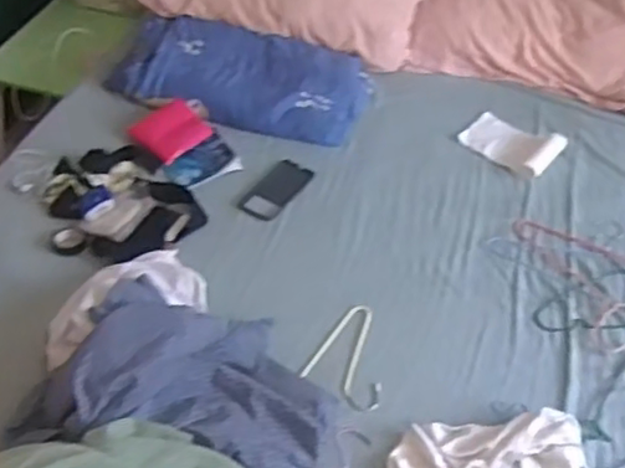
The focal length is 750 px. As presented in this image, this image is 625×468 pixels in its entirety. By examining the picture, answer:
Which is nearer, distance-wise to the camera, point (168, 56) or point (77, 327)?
point (77, 327)

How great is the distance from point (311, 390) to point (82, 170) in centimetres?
68.0

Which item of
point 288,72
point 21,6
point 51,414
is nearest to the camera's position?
point 51,414

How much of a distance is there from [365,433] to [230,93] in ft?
2.731

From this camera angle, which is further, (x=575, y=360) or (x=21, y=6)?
(x=21, y=6)

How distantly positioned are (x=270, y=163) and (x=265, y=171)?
1.13 inches

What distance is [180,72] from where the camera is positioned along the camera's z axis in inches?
66.15

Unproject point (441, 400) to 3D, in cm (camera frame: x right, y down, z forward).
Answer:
(20.2, 25.9, 117.7)

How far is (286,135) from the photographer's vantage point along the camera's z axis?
159.7 centimetres

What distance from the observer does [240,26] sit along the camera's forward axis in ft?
5.803

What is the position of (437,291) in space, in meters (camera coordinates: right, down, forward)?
(0.223, 0.101, 1.335)

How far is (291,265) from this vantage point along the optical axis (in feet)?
4.464

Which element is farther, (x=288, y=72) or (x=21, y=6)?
(x=21, y=6)

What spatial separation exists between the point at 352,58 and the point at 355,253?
0.576 metres

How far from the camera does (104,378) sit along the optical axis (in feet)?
3.399

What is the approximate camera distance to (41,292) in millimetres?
1294

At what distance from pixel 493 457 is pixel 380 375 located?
8.56 inches

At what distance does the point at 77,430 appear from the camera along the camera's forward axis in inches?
41.13

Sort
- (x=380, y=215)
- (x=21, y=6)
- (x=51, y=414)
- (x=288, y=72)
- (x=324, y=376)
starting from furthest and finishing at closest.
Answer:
(x=21, y=6)
(x=288, y=72)
(x=380, y=215)
(x=324, y=376)
(x=51, y=414)

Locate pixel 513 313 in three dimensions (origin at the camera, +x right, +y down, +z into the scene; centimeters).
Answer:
(35.2, 13.9, 130.9)

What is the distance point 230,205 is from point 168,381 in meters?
0.455

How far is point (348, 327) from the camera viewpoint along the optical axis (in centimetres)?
125.2

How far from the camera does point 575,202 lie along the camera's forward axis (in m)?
1.507
